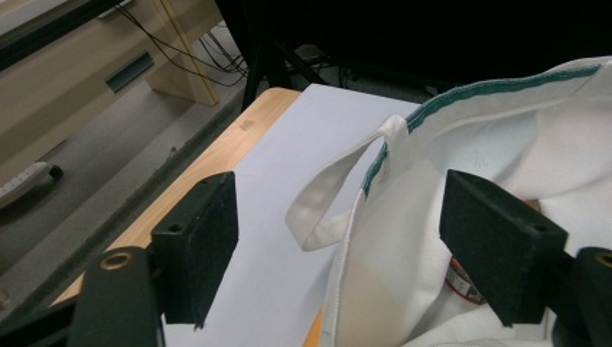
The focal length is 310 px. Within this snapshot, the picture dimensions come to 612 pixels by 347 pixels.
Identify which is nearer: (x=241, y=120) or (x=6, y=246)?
(x=241, y=120)

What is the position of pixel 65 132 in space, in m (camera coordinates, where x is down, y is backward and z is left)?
(-0.152, -1.157, 0.897)

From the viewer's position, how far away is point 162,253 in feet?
0.220

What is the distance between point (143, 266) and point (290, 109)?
0.438 m

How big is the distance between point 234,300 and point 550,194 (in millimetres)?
300

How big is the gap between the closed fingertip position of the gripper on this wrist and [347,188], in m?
0.251

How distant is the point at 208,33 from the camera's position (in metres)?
1.546

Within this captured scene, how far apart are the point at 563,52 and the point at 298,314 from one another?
3.582 feet

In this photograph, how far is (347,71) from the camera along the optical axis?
155.8cm

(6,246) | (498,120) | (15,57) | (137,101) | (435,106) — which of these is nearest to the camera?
(435,106)

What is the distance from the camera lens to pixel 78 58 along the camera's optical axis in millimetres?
1098

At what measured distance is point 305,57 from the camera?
164.8cm

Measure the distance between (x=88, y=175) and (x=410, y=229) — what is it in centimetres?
169.7

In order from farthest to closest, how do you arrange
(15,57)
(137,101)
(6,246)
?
(137,101), (6,246), (15,57)

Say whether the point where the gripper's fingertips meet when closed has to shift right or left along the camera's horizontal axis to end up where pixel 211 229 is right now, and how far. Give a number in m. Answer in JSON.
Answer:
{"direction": "left", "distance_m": 0.034}

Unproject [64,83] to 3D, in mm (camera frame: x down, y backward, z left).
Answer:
(-318, -1095, 855)

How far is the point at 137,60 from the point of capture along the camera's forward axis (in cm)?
126.2

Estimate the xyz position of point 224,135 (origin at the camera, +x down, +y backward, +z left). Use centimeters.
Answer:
(-6.2, -51.1, 13.4)

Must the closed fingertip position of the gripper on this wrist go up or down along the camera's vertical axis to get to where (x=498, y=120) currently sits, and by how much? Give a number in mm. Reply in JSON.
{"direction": "up", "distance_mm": 47}

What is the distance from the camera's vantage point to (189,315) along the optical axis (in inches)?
2.78

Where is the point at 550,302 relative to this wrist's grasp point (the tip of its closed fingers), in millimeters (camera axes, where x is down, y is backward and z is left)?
(21, 45, -44)

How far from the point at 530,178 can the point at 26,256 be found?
5.547ft

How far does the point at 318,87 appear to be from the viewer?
1.658 ft

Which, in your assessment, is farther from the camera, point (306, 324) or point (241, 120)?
point (241, 120)

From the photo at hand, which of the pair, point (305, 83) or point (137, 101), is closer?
point (305, 83)

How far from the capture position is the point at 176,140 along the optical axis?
152.0 centimetres

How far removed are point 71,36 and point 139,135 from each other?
0.630 metres
